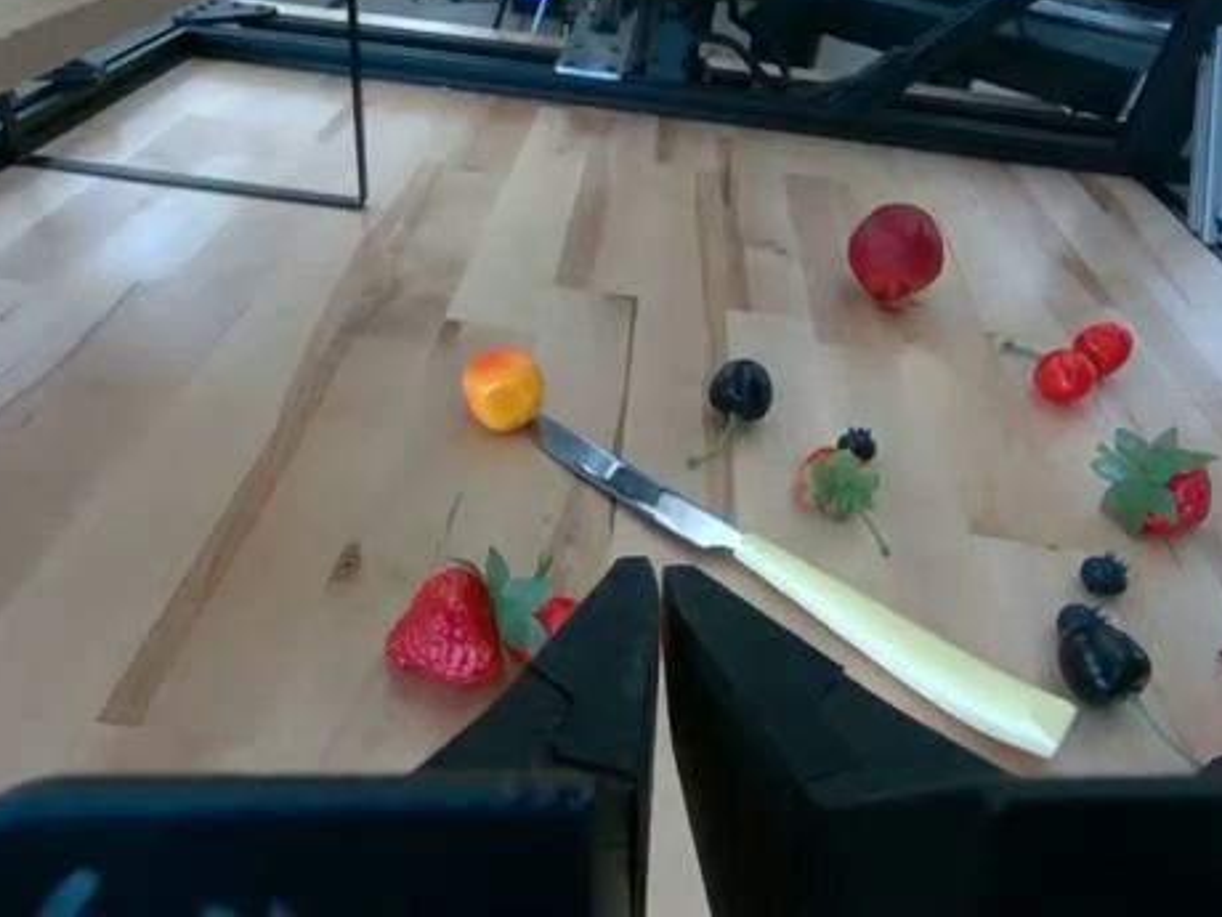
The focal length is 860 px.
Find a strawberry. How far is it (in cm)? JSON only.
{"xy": [442, 641], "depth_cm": 23.5}
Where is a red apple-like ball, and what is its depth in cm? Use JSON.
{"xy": [896, 253], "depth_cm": 42.8}
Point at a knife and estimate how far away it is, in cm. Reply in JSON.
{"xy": [989, 700], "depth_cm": 24.5}
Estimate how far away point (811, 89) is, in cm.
66.2
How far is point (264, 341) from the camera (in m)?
0.370
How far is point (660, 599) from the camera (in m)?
0.094
